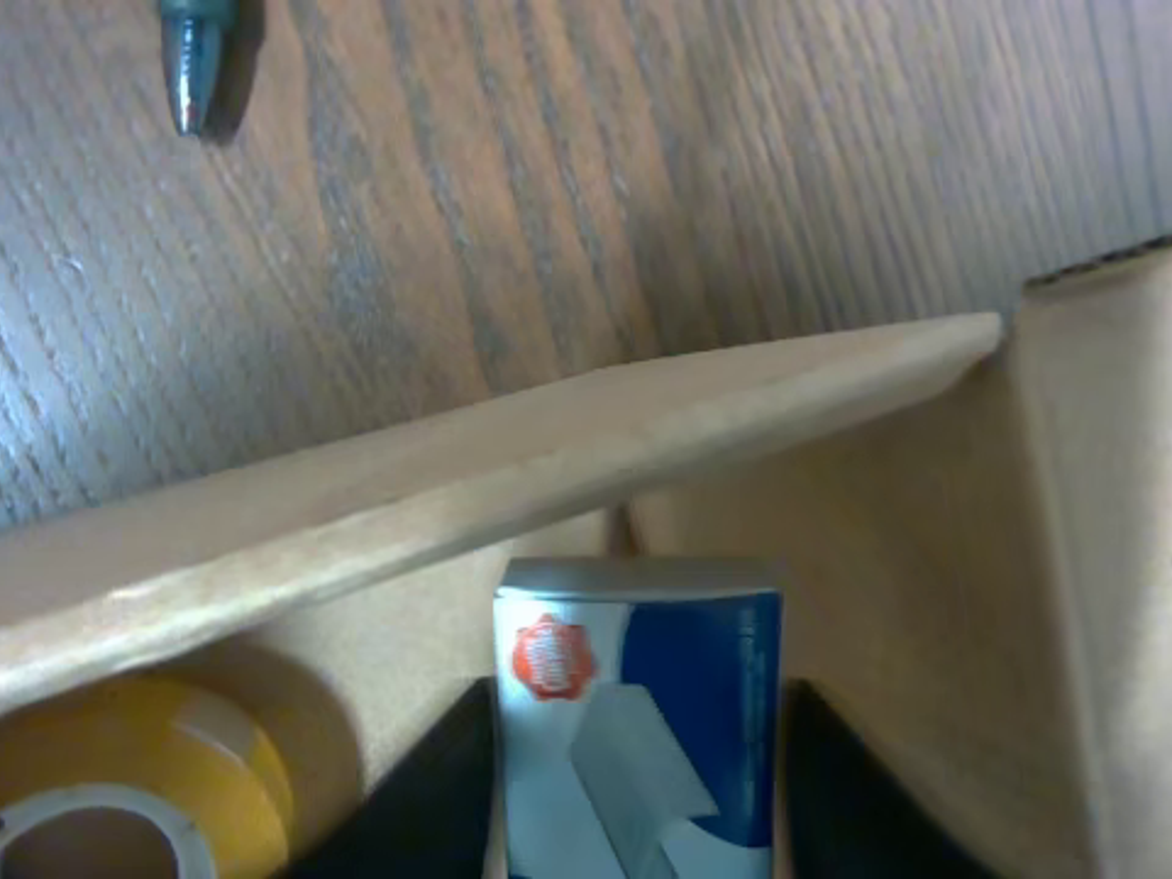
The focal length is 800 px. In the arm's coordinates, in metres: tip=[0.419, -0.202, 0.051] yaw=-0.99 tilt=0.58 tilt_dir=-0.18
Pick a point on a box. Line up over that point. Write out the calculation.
Box: pixel (638, 638)
Where the gripper would land: (628, 720)
Offset right in the image: about -0.005 m
Offset up in the image: about 0.014 m
Image right, in the arm's axes = (cos(yaw), sin(yaw)) = (cos(-0.99), sin(-0.99)) = (0.549, -0.836)
Image up, in the arm's axes = (-sin(yaw), cos(yaw)) = (0.836, 0.549)
Move = offset right * image right + offset up * image up = -0.005 * (0.549, -0.836) + 0.014 * (0.836, 0.549) = (0.009, 0.012) m
New position = tip + move = (0.419, -0.202) + (0.009, 0.012) = (0.428, -0.190) m
Length of the move = sqrt(0.009^2 + 0.012^2) = 0.015 m
Already lined up (within 0.02 m)? 0.015 < 0.02, so yes
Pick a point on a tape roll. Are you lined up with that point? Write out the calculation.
Tape roll: pixel (137, 745)
Where the gripper would land: (628, 720)
Offset right in the image: about -0.057 m
Offset up in the image: about -0.012 m
Image right, in the arm's axes = (cos(yaw), sin(yaw)) = (cos(-0.99), sin(-0.99)) = (0.549, -0.836)
Image up, in the arm's axes = (-sin(yaw), cos(yaw)) = (0.836, 0.549)
Move = offset right * image right + offset up * image up = -0.057 * (0.549, -0.836) + (-0.012) * (0.836, 0.549) = (-0.041, 0.041) m
New position = tip + move = (0.419, -0.202) + (-0.041, 0.041) = (0.378, -0.161) m
Length of the move = sqrt((-0.041)^2 + 0.041^2) = 0.058 m
Lined up (within 0.02 m)? 0.058 >= 0.02, so no
